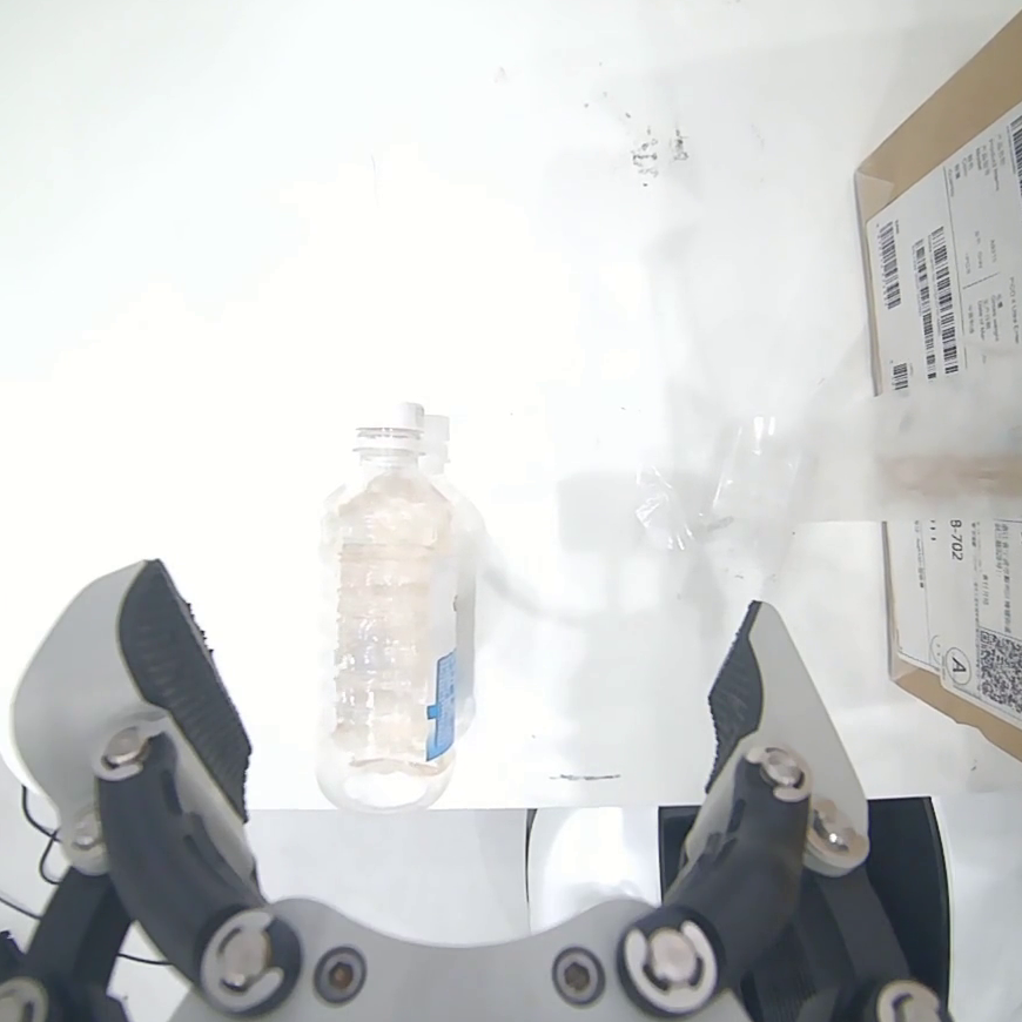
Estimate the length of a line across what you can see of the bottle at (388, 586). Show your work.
True size ≈ 17.7 cm
Edges: (385, 810), (391, 408)
Apparent size = √((391 − 385)² + (810 − 408)²) = 402 px
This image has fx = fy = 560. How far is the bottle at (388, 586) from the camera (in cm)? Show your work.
Distance = focal length × true size / apparent size = 560 × 17.7 / 402 = 24.7 cm
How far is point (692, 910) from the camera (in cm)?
6.2
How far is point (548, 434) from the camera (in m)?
0.270
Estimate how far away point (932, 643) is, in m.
0.236
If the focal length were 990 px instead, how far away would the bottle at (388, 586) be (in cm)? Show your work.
Distance = focal length × true size / apparent size = 990 × 17.7 / 402 = 43.6 cm
